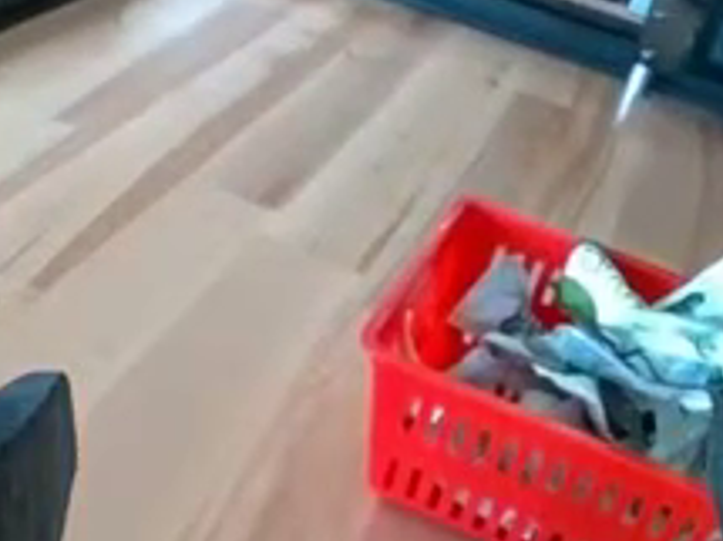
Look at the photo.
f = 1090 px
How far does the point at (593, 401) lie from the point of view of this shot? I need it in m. Roughly 0.307 meters.
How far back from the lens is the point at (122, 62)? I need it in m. Roughly 0.545 meters.
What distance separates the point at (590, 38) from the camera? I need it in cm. Roughly 72.5 centimeters.
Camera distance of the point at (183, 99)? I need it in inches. Roughly 20.8 inches.
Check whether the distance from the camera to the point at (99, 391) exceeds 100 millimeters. Yes.
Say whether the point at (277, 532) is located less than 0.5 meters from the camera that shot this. Yes.
